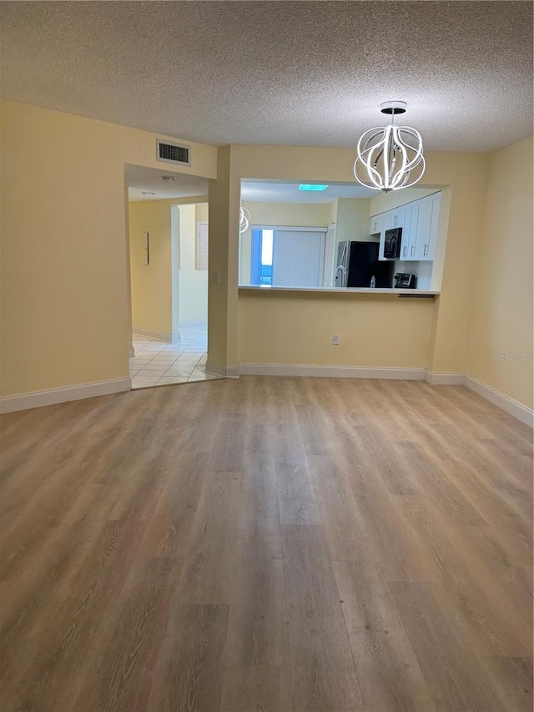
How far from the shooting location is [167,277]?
23.2 feet

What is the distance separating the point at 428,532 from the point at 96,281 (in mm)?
3397

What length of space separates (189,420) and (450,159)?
3694 mm

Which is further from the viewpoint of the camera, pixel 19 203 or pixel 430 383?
pixel 430 383

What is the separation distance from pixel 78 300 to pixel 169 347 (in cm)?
277

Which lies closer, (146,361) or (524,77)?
(524,77)

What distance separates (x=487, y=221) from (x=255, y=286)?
253 centimetres

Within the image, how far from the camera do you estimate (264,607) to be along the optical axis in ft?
5.63

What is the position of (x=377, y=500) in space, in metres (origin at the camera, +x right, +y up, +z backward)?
(0.62, -0.81, -2.51)

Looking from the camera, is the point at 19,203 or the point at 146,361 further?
the point at 146,361

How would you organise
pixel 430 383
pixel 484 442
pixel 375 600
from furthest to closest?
pixel 430 383, pixel 484 442, pixel 375 600

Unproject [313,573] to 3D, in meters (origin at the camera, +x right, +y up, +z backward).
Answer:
(0.20, -0.93, -1.91)

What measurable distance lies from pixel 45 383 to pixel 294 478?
2.48m

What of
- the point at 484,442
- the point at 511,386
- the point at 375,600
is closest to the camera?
the point at 375,600

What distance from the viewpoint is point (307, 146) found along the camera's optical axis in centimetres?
453

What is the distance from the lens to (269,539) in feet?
7.00

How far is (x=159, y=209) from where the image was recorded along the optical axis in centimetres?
693

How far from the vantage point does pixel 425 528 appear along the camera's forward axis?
2.25 m

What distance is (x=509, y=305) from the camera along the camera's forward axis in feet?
13.7

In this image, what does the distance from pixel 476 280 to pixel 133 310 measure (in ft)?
17.9

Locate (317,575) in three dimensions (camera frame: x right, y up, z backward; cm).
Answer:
(22, -94, -190)

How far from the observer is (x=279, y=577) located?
6.17ft

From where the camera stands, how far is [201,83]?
9.45 ft
